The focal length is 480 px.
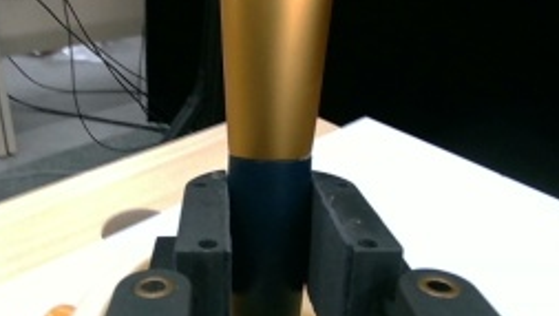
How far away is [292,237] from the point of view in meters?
0.093

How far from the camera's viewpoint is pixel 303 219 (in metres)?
0.094

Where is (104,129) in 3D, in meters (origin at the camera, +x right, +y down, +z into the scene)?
(-0.692, -0.114, 1.844)

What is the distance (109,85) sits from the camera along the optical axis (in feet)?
7.257

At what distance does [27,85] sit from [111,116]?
48.8 centimetres

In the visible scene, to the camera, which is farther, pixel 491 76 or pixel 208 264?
pixel 491 76

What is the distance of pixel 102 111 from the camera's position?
1.968 m

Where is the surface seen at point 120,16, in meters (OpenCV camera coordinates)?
(-0.579, -0.514, 1.711)

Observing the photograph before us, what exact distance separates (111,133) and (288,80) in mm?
1867

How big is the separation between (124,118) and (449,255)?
181.3cm

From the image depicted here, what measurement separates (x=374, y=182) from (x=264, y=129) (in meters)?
0.298

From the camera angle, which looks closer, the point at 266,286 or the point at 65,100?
the point at 266,286

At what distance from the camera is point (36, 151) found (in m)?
1.650

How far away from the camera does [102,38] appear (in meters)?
1.700

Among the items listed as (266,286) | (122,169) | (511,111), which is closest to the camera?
(266,286)

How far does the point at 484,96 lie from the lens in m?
0.799

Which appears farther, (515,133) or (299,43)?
(515,133)

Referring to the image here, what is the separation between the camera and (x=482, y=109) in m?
0.806

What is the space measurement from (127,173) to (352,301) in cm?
33.0

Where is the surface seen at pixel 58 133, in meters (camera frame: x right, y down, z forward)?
(-0.855, -0.095, 1.780)

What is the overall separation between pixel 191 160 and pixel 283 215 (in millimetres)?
326

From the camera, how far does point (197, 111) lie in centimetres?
148.6

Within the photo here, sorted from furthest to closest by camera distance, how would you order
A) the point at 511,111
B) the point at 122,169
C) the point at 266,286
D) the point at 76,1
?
the point at 76,1 → the point at 511,111 → the point at 122,169 → the point at 266,286
